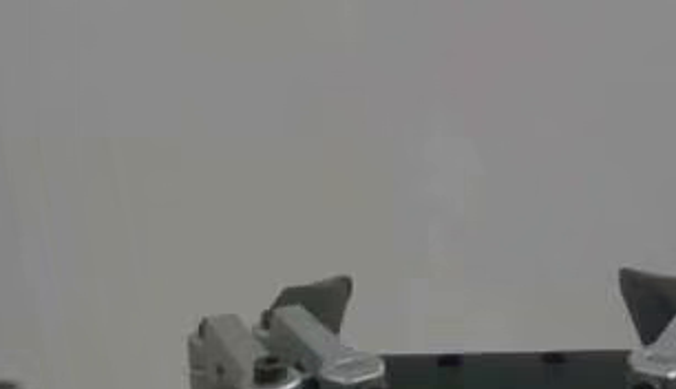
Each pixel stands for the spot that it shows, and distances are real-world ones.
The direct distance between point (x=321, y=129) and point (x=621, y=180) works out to 10.0 inches.
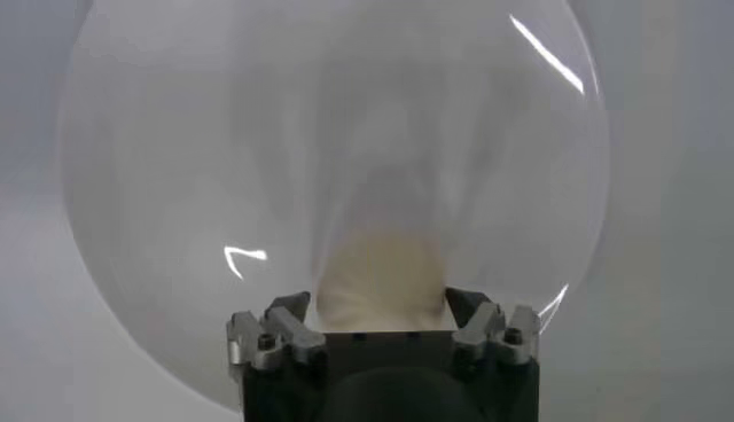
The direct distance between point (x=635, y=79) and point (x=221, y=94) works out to 10.9 inches.
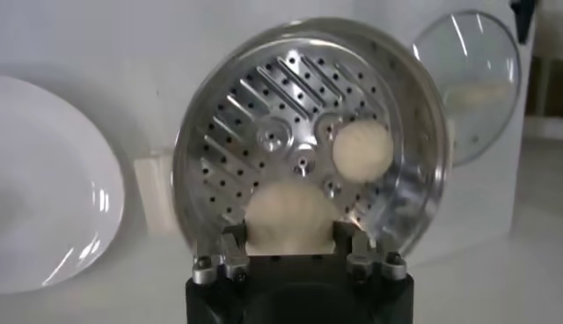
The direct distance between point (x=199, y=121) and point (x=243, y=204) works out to 4.4 inches.
